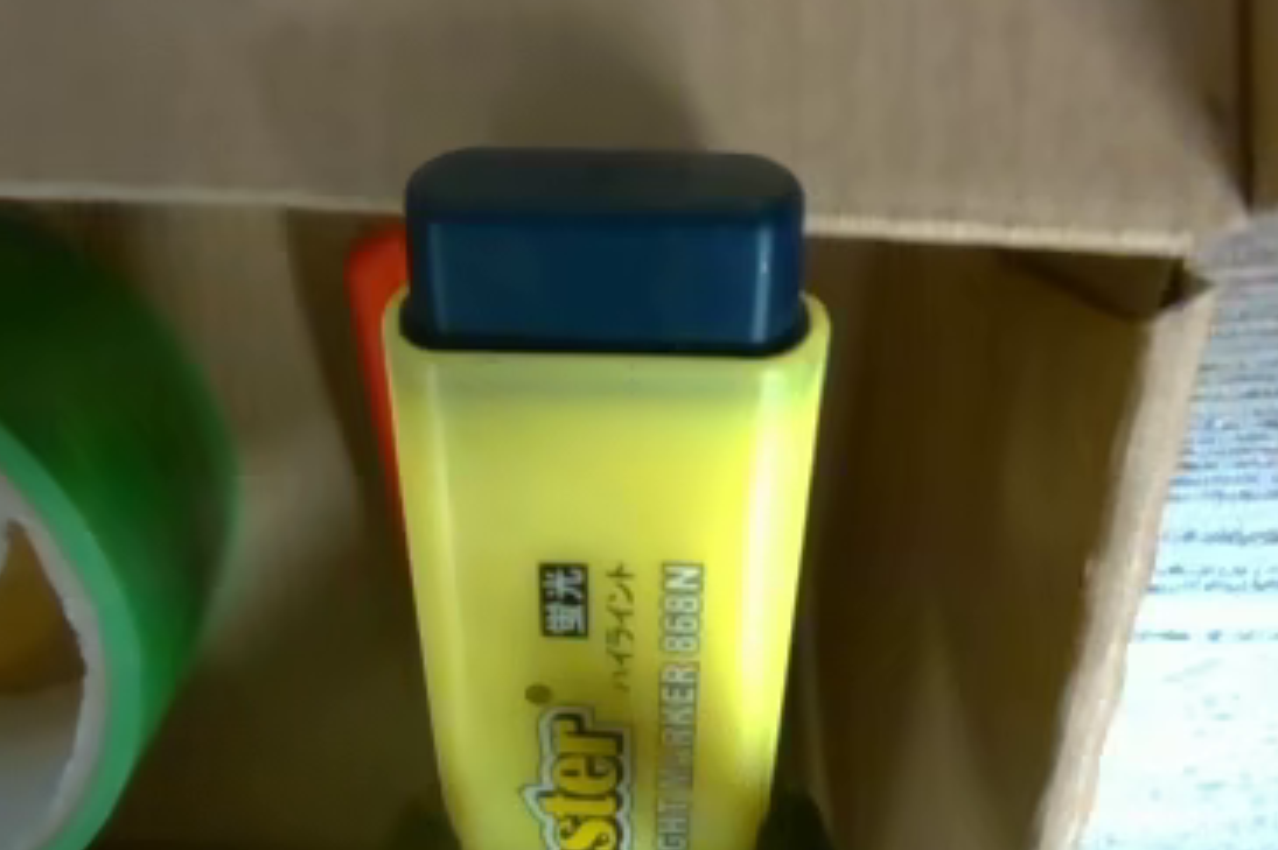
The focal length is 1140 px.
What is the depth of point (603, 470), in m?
0.07
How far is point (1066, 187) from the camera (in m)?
0.07
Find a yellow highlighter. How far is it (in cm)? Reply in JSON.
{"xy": [603, 327], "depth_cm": 6.6}
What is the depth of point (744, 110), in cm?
7.6
